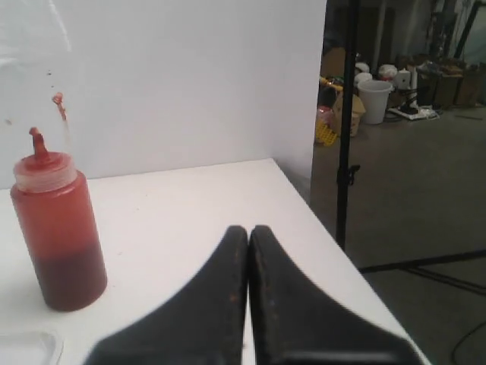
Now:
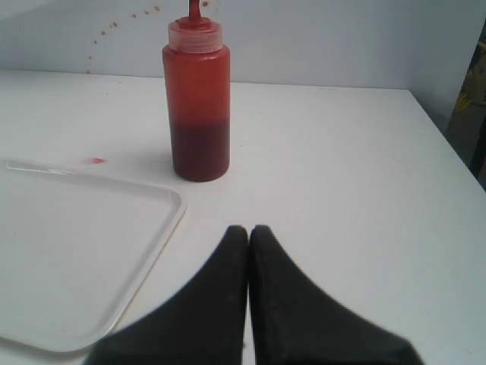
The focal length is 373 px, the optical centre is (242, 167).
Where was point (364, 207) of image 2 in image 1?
hidden
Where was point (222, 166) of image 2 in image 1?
[100, 286]
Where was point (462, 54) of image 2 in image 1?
[306, 124]
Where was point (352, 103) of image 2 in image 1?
[225, 181]
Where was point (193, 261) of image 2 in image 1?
out of view
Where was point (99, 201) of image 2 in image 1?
out of view
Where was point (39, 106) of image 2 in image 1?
out of view
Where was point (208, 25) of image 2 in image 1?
[56, 162]
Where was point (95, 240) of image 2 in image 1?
out of view
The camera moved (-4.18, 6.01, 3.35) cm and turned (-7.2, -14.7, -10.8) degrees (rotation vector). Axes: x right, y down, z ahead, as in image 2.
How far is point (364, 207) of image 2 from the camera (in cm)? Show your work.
In image 1: hidden, so can't triangulate
Estimated depth ≈ 41.9 cm
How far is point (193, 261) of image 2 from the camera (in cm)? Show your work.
In image 1: out of view, so can't triangulate
Estimated depth ≈ 34.7 cm
